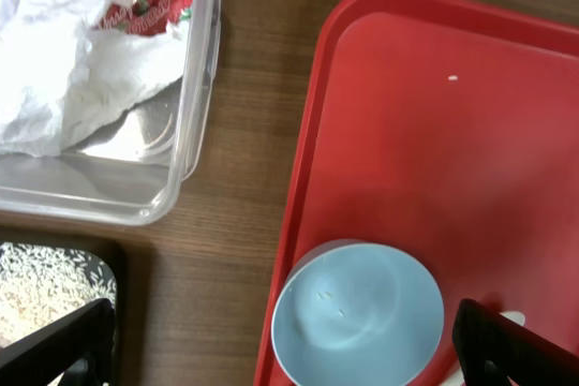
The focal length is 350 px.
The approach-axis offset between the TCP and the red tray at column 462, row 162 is 180 millimetres.
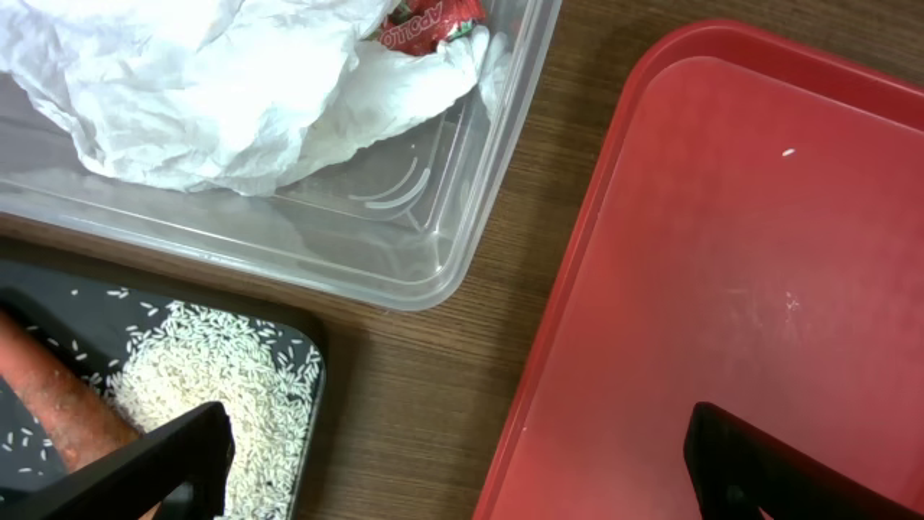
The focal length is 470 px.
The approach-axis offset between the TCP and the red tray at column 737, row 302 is 164 millimetres.
